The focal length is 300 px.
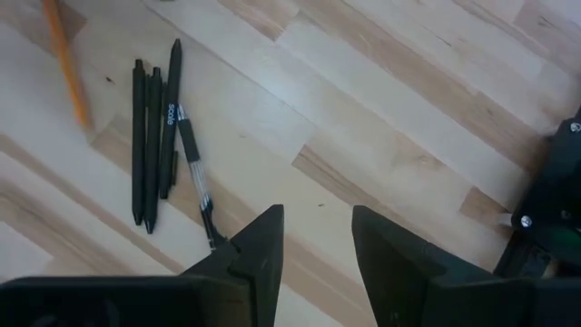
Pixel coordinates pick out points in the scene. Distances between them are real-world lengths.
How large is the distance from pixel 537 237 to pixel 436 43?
8.11 inches

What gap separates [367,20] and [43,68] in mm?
305

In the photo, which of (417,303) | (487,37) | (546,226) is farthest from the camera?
(487,37)

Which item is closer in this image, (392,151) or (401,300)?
(401,300)

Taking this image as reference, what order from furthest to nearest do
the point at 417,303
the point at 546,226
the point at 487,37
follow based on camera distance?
1. the point at 487,37
2. the point at 546,226
3. the point at 417,303

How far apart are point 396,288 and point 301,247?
0.648 feet

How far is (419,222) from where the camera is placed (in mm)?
277

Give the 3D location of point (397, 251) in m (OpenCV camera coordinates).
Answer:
(0.025, 0.020, 0.070)

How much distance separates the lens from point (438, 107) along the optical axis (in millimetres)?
293

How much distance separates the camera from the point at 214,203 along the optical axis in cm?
26.0

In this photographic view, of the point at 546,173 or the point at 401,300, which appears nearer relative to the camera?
the point at 401,300

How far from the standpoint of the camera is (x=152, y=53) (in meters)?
0.270

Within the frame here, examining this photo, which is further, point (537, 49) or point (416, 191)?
point (537, 49)

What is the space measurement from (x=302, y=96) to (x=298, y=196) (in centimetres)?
9.4

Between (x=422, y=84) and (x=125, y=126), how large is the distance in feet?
0.933

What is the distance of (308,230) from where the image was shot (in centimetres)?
26.6

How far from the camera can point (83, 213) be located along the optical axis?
248 millimetres

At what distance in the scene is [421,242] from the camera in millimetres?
74

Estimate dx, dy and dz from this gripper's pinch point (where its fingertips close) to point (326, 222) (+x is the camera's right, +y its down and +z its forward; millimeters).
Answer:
(21, 33, 159)

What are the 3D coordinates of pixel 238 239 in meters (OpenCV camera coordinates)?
(-0.014, 0.019, 0.076)

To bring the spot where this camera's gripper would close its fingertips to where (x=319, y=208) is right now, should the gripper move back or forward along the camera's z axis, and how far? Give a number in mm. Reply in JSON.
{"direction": "forward", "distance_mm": 160}

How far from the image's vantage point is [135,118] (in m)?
0.258

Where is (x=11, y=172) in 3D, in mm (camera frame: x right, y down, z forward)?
(-236, 5, 246)

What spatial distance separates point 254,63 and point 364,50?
4.31 inches

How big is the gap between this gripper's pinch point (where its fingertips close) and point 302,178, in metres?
0.162

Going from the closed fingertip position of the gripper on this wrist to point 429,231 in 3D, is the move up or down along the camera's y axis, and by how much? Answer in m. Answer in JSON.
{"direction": "down", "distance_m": 0.043}

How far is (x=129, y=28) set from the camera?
0.888ft
